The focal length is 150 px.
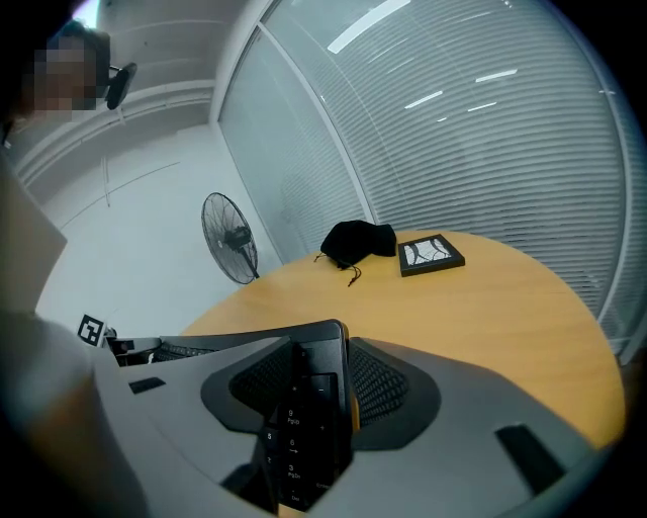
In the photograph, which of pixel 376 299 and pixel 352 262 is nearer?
pixel 376 299

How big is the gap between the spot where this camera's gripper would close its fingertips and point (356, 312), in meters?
0.145

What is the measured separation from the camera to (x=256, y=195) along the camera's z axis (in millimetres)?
1230

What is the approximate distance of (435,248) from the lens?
27.0cm

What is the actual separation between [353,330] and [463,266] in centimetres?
21.2

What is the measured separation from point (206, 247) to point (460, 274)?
1.580m

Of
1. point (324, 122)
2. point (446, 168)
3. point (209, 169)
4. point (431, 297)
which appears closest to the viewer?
point (431, 297)

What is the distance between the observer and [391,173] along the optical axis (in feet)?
1.726

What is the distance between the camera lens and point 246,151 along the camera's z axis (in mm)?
1005

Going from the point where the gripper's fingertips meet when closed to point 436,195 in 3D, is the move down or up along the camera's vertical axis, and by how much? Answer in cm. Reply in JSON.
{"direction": "up", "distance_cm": 28.9}

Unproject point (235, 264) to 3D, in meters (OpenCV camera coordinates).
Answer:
(-0.737, 0.034, 1.157)

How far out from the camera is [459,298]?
160mm

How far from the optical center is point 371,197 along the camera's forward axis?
0.637 m

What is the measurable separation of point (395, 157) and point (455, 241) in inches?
15.63

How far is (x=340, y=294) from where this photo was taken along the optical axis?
0.304m

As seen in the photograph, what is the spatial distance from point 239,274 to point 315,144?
3.601 ft

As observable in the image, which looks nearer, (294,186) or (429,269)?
(429,269)

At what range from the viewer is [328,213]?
2.786 ft

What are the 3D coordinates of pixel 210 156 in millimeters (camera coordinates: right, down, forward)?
(-1122, -1030, 1128)

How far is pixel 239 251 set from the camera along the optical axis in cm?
115.3

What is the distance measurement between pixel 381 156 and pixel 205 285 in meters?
1.545

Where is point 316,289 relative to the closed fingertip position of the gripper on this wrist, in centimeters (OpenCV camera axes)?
(-1.1, 1.9, 26.1)

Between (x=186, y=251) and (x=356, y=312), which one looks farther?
(x=186, y=251)

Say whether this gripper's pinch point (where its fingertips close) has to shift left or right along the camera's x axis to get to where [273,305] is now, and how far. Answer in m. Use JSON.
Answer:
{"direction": "left", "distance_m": 0.127}

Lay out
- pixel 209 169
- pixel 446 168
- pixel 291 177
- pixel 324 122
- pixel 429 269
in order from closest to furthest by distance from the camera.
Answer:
1. pixel 429 269
2. pixel 446 168
3. pixel 324 122
4. pixel 291 177
5. pixel 209 169

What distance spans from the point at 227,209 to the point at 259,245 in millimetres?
429

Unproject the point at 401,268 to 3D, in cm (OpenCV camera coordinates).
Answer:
(14.3, 1.5, 26.5)
